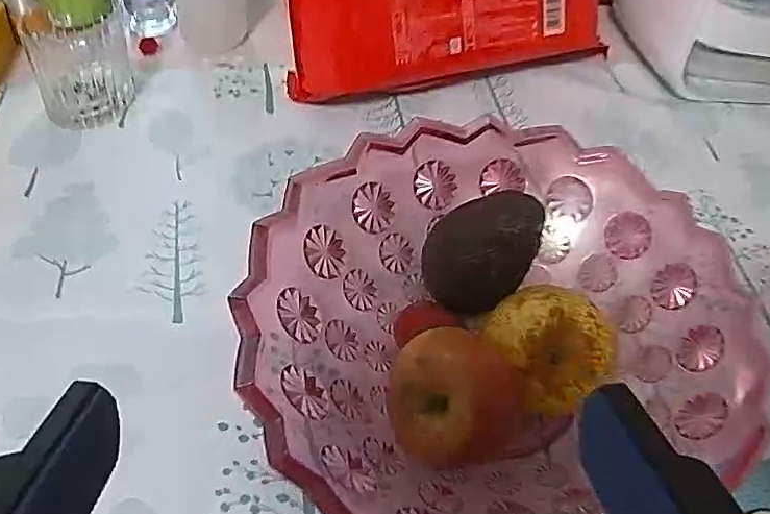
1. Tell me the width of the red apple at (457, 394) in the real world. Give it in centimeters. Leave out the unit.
6.3
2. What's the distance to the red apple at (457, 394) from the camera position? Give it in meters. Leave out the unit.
0.267
